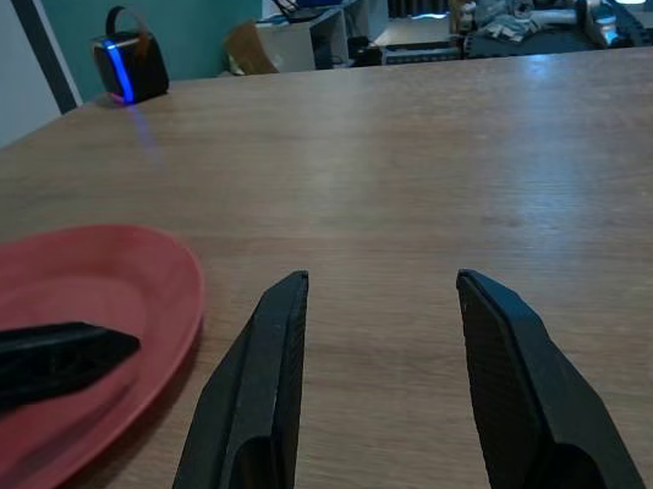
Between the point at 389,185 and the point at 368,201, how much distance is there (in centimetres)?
2.6

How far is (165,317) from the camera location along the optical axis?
0.847ft

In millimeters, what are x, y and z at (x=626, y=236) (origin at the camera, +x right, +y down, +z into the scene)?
(163, -4, 265)

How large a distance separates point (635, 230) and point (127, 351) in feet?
0.895

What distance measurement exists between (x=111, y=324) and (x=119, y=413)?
7.2 cm

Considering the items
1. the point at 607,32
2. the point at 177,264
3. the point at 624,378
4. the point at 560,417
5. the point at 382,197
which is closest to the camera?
the point at 560,417

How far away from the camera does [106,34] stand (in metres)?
0.628

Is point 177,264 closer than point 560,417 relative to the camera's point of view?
No

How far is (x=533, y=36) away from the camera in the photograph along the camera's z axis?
154.7cm

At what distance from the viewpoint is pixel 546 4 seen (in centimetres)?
167.9

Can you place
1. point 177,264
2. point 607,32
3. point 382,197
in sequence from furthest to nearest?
point 607,32 → point 382,197 → point 177,264

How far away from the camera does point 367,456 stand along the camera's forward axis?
183mm

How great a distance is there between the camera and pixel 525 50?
151.3cm

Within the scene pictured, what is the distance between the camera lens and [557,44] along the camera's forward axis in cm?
148.8

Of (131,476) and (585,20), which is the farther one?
(585,20)

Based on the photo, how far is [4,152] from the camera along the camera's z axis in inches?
22.66

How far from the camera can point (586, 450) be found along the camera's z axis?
0.065 meters

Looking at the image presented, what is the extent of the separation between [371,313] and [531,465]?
0.176m

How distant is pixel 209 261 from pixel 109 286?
5.9 cm

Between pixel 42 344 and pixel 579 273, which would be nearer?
pixel 42 344

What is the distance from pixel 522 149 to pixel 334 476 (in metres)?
0.287

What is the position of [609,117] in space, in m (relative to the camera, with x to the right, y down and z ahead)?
(0.231, -0.103, 0.393)

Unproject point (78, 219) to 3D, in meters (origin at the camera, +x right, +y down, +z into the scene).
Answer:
(-0.195, -0.020, 0.388)
